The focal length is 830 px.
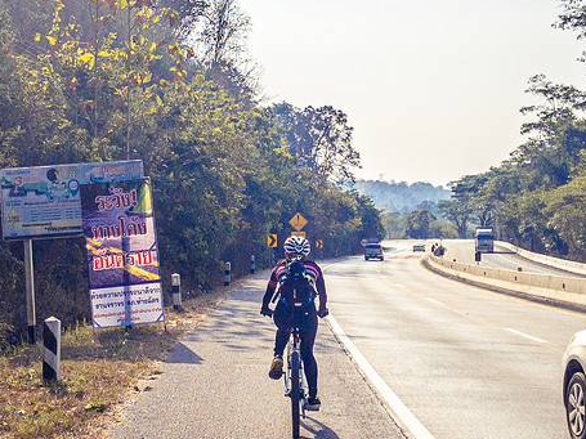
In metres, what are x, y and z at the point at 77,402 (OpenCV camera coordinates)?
(-2.33, 1.98, 8.88)

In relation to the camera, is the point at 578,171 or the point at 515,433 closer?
the point at 515,433

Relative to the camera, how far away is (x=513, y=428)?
808cm

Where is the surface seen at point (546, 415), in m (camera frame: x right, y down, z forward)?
(2.65, 2.05, 8.72)

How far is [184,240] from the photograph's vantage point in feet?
90.7

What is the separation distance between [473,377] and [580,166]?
7049 cm

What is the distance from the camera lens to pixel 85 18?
34429 millimetres

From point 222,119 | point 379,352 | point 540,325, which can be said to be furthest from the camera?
point 222,119

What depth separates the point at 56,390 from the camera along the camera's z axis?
9410 mm

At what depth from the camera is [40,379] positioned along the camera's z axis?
10.2 metres

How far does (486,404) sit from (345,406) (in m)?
1.56

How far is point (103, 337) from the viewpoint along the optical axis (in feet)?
47.9

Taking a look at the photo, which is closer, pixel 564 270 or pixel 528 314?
pixel 528 314

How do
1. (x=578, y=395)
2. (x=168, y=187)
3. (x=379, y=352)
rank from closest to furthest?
(x=578, y=395) < (x=379, y=352) < (x=168, y=187)

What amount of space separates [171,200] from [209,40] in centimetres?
3616

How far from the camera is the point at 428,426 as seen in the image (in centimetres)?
810

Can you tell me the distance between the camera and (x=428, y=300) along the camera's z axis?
2786 cm

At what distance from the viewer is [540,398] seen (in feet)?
31.7

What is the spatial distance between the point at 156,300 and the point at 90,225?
172 cm

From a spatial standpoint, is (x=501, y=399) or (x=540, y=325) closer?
(x=501, y=399)

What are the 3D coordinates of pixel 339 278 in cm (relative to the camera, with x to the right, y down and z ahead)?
(248, 323, 4491)

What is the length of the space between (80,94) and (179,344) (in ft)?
33.9

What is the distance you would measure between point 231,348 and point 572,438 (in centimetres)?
760
